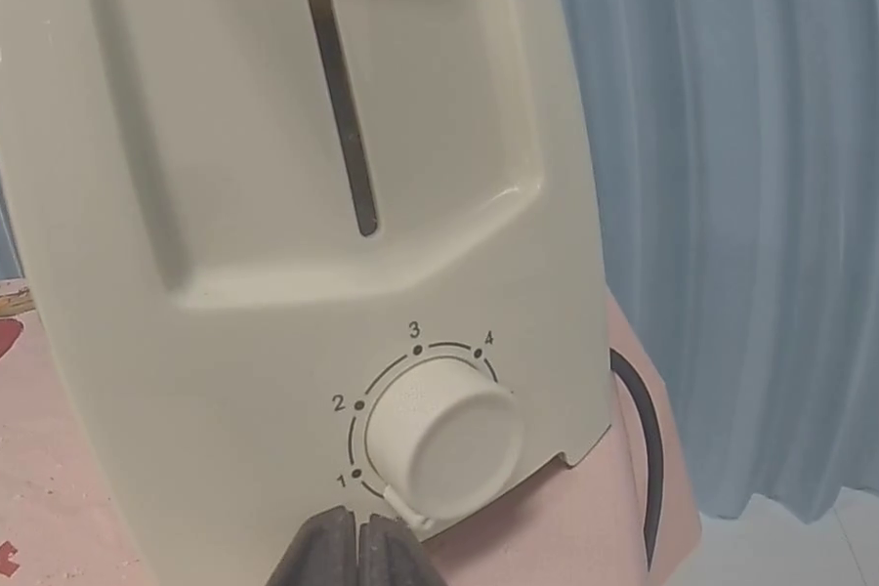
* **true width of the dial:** 30 mm
